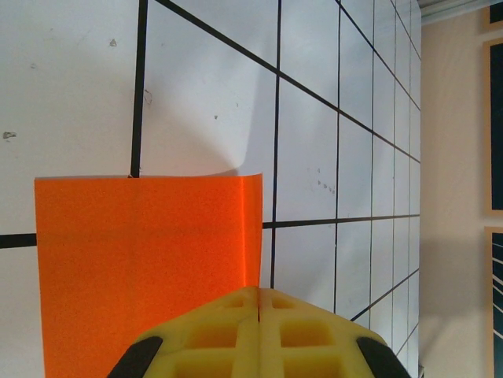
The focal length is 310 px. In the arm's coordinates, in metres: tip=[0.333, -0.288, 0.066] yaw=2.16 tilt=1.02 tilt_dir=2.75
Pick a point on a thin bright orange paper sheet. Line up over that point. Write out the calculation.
Thin bright orange paper sheet: at (137, 251)
Where the gripper would land: (149, 278)
Offset right in the image ≈ -0.005 m
Offset up in the image ≈ 0.012 m
Image right, in the arm's axes = (cos(yaw), sin(yaw)) = (cos(2.16), sin(2.16)) = (-0.556, 0.831)
Image up, in the arm's axes = (-sin(yaw), cos(yaw)) = (-0.831, -0.556)
Move = offset right × image right + offset up × image up = -0.005 × (-0.556, 0.831) + 0.012 × (-0.831, -0.556) = (-0.007, -0.011) m
Target = tip + move = (0.333, -0.288) + (-0.007, -0.011) = (0.326, -0.299) m
Length of the move = √((-0.007)² + (-0.011)²) = 0.013 m
Lined up before the move (within 0.02 m)? 0.013 < 0.02, so yes
